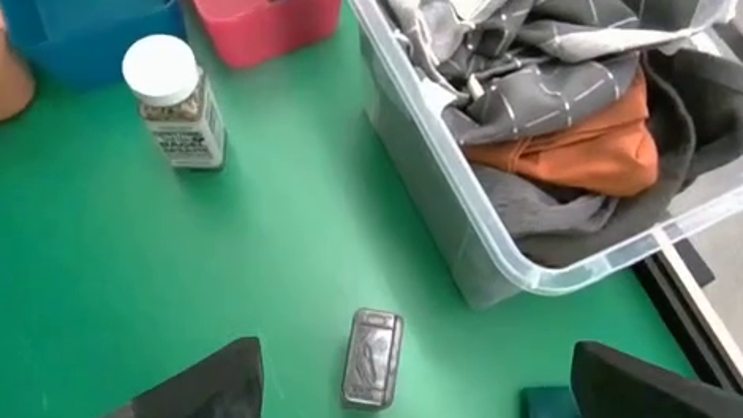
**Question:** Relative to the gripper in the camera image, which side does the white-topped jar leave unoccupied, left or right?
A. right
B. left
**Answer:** A

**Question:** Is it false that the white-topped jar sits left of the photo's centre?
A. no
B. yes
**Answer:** A

